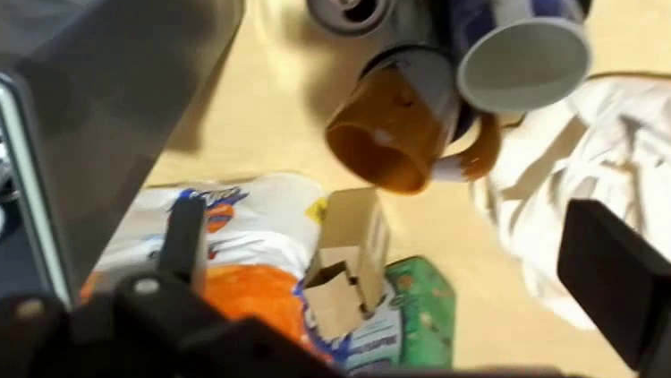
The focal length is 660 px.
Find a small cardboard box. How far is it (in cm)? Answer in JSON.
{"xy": [346, 273], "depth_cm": 59.2}
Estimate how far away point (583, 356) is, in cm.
73.3
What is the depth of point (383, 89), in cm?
46.3
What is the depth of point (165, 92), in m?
0.412
